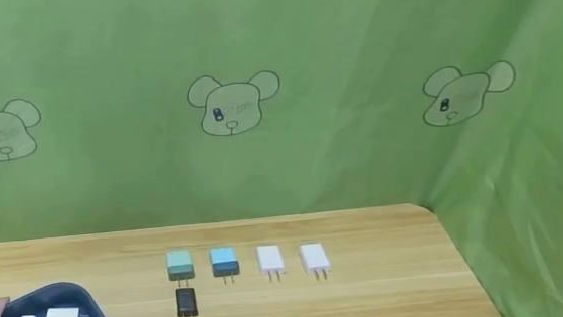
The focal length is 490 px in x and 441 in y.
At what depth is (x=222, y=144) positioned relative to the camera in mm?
710

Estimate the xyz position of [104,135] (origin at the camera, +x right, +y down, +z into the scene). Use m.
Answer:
(-0.239, -0.036, 0.636)

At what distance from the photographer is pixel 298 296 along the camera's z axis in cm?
77.0

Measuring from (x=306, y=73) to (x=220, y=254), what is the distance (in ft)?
1.12

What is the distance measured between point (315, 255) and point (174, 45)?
1.464 feet

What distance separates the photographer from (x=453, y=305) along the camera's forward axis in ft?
2.67

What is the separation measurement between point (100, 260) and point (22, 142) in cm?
25.7

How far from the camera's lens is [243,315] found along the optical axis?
728 mm

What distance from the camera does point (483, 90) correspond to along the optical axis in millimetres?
775

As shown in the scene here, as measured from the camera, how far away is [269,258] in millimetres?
795

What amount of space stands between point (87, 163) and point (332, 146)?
14.59 inches

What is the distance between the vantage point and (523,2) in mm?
656

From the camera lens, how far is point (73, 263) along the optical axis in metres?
0.72

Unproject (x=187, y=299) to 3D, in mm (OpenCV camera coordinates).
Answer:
(-140, 239, 723)

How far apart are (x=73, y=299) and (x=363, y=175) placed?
20.20 inches

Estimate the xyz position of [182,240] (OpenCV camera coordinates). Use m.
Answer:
(-0.162, 0.151, 0.794)

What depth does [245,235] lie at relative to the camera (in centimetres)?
83.4

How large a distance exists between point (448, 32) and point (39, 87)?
19.71 inches
